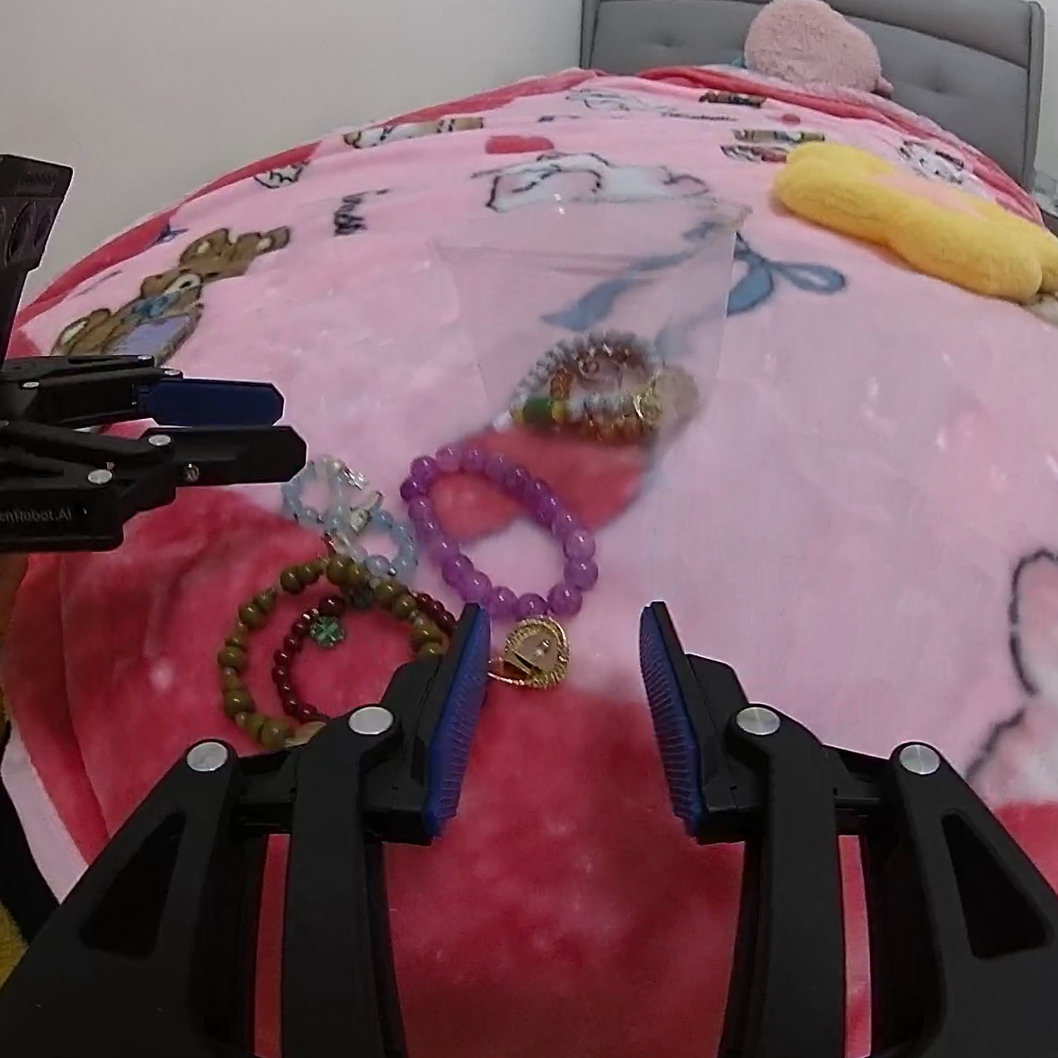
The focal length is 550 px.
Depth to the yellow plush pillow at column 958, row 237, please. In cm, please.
About 31.0 centimeters
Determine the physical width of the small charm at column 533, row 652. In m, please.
About 0.018 meters
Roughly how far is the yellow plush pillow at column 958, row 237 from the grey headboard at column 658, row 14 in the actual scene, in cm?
About 173.0 centimeters
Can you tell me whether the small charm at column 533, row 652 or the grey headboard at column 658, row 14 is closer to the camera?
The small charm
